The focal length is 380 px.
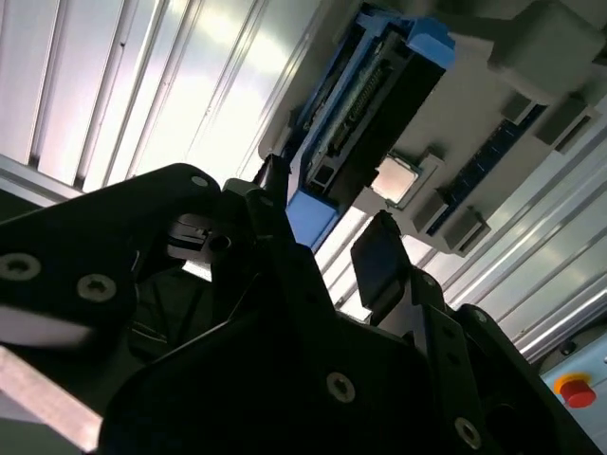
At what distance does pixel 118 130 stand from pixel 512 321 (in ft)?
1.441

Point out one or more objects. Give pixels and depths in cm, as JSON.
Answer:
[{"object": "disk", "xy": [365, 103], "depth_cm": 14.1}]

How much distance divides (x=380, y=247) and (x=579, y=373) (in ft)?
1.289

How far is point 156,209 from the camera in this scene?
0.088 metres

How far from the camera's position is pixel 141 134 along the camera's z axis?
314 mm

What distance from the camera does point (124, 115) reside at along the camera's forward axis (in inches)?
12.05

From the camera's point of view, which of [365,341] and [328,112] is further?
[328,112]

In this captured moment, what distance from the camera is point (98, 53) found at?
0.923 feet

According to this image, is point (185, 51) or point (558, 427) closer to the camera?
point (558, 427)

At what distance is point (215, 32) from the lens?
271mm

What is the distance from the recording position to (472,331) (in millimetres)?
108

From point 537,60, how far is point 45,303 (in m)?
0.169

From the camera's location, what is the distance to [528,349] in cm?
43.2

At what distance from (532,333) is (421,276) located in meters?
0.385

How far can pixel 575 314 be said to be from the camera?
1.316ft

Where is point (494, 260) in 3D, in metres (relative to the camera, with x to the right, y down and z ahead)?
(0.191, 0.034, 0.370)

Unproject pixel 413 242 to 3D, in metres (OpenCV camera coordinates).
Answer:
(0.108, 0.016, 0.361)
